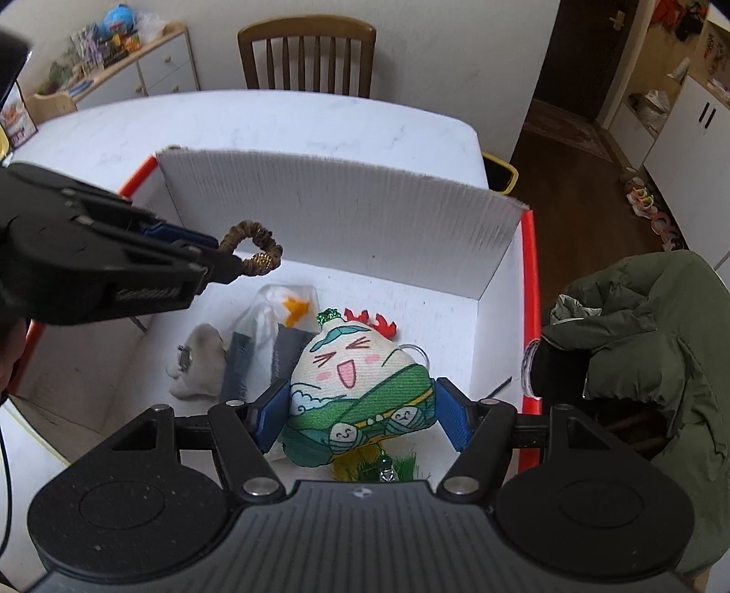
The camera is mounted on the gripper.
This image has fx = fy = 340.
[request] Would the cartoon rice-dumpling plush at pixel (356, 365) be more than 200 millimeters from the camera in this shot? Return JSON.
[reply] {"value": false}
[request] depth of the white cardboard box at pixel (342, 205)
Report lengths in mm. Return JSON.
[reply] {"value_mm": 227}
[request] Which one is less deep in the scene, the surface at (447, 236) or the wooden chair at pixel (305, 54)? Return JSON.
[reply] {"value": "surface at (447, 236)"}
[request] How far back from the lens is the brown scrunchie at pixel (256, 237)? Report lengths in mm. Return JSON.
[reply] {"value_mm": 213}
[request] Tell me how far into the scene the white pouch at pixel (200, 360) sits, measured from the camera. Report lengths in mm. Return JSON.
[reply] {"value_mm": 209}
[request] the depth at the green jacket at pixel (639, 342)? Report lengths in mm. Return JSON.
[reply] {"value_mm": 391}
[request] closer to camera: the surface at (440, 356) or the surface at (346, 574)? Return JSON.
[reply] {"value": "surface at (346, 574)"}
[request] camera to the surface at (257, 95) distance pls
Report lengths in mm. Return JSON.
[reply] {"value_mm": 469}
